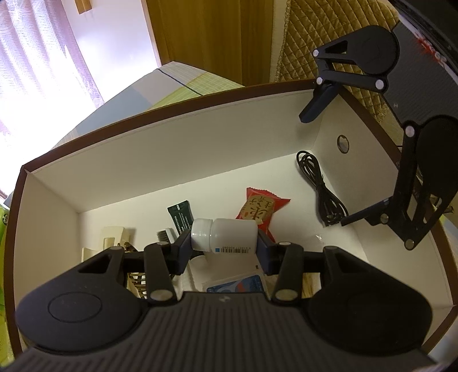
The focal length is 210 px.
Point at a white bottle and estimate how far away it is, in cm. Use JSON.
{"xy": [221, 235], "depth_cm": 14.1}
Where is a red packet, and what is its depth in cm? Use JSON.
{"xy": [261, 204], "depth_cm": 21.0}
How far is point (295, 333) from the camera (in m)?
0.043
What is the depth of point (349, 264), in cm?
7.7
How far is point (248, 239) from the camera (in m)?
0.139
